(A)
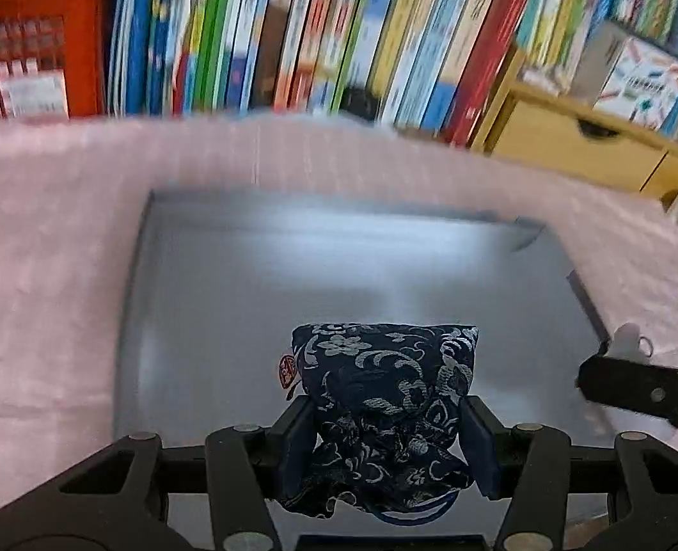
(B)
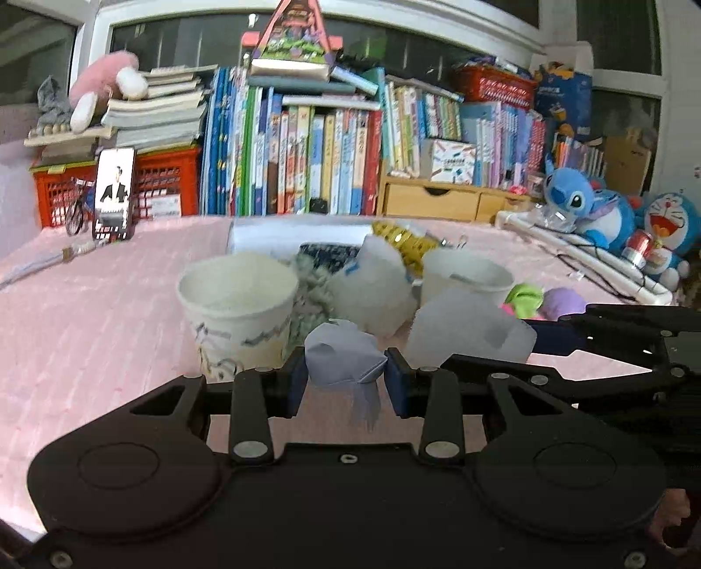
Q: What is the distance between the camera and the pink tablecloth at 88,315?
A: Approx. 10.3 inches.
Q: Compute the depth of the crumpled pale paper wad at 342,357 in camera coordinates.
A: Approx. 5.4 inches.
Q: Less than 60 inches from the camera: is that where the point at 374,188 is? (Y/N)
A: Y.
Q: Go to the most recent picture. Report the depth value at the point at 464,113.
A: Approx. 28.7 inches.
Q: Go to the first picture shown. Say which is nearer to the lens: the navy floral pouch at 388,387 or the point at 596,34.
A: The navy floral pouch at 388,387.
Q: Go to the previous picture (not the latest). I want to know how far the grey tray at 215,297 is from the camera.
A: Approx. 10.9 inches.
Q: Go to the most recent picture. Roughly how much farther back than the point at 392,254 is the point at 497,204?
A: Approx. 14.6 inches.
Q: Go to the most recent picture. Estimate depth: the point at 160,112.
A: Approx. 17.8 inches.
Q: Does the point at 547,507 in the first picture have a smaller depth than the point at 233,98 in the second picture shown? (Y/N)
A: Y.
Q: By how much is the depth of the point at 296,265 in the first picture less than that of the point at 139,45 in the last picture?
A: 11.5 inches.
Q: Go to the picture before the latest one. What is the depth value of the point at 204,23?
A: Approx. 14.2 inches.
